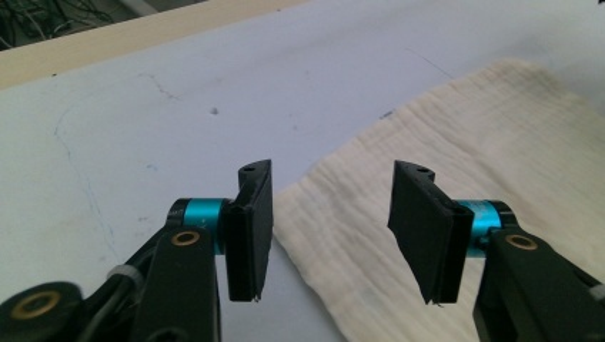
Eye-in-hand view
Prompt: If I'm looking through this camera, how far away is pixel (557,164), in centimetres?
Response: Somewhere near 23.1 centimetres.

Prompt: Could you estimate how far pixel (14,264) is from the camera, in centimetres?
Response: Roughly 14.7 centimetres from the viewpoint.

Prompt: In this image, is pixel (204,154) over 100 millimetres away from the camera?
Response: Yes

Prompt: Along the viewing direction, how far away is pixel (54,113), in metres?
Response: Maybe 0.203 metres.

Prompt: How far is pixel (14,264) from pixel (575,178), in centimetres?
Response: About 34.8 centimetres, straight-line.

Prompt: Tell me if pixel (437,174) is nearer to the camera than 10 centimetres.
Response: No

